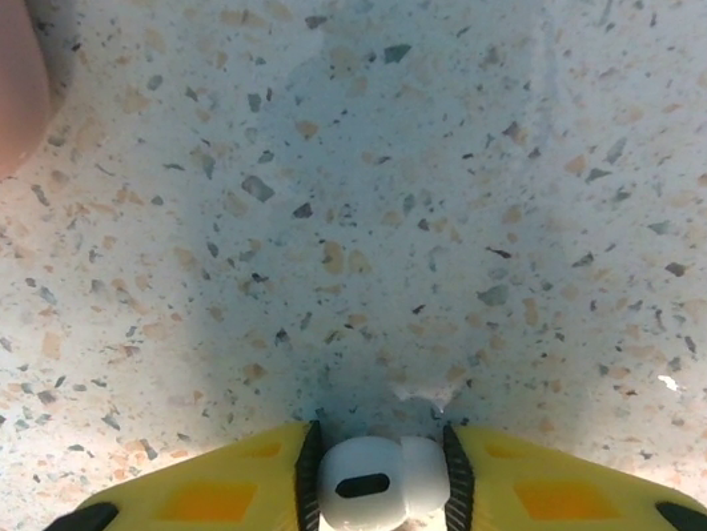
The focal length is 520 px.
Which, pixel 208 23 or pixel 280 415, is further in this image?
pixel 280 415

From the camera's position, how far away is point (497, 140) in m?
0.073

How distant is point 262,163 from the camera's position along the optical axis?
0.257 feet

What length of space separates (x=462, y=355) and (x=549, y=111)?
0.040 metres

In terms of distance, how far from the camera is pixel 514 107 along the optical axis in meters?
0.071

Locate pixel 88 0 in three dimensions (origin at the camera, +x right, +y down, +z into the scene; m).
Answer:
(-0.037, -0.037, 0.073)

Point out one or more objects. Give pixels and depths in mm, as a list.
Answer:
- white earbud (376, 477): 82 mm

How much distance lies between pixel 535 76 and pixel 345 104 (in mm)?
27

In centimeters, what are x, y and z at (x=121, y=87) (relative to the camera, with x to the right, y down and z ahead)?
(-3.4, -2.6, 7.7)

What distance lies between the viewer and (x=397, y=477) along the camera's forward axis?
0.271 feet

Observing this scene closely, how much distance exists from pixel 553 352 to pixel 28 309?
0.294 ft

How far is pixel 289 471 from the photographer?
7.2 centimetres

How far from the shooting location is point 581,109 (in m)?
0.070

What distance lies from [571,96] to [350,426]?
6.5 cm

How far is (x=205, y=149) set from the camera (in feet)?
0.258

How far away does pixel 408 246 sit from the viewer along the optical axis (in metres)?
0.080

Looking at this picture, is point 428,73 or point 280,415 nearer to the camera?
point 428,73
